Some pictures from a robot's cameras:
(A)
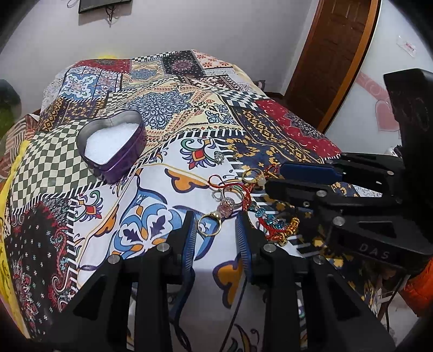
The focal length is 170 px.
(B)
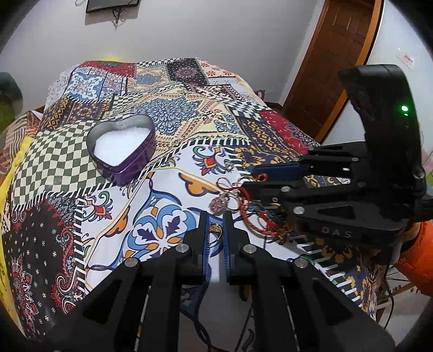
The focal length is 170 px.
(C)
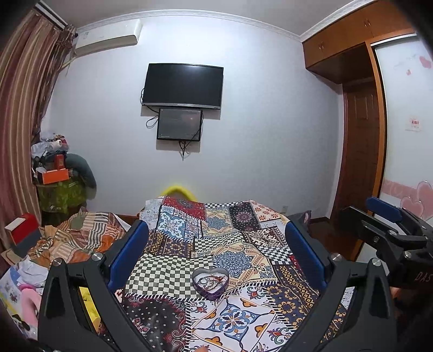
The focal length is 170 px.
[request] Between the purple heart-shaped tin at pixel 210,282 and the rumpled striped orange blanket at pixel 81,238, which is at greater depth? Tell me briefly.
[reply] The rumpled striped orange blanket.
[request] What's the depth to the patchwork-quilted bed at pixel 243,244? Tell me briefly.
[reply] Depth: 0.581 m.
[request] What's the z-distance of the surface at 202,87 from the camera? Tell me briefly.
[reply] 1.383 m or so.
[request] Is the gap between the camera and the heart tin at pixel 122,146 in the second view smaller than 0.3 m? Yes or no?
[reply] Yes
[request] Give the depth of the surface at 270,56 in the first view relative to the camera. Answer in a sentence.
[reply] The camera is 1.475 m from the surface at 270,56 in the first view.
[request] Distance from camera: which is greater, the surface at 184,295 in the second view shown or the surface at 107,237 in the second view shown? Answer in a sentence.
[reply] That's the surface at 107,237 in the second view shown.
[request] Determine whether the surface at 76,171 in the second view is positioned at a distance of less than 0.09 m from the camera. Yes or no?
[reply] No
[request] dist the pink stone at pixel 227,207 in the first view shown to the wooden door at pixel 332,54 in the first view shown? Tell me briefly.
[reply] Somewhere around 2.007 m.
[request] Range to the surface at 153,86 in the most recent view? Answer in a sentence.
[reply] It's roughly 1.298 m from the lens.
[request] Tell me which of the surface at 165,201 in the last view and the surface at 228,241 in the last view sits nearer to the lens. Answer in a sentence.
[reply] The surface at 228,241 in the last view is in front.
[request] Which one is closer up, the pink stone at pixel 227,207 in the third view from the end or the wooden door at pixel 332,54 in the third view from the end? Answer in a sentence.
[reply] That would be the pink stone.
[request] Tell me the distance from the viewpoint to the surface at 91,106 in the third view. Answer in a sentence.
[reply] Its depth is about 1.261 m.
